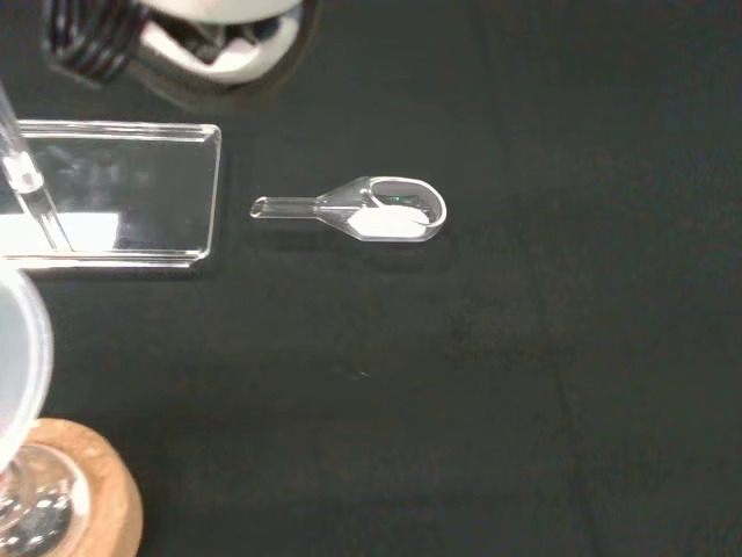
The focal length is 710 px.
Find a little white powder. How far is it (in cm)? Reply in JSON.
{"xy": [390, 221], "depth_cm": 39.4}
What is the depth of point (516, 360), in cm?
35.8
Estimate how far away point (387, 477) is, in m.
0.321
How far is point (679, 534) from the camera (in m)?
0.319
